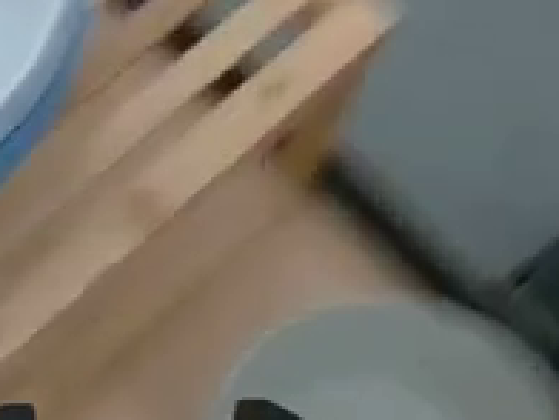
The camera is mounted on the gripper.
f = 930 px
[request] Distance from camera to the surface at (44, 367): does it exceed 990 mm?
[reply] no
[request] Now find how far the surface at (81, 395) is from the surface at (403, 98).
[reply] about 1135 mm
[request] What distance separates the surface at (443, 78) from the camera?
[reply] about 1560 mm
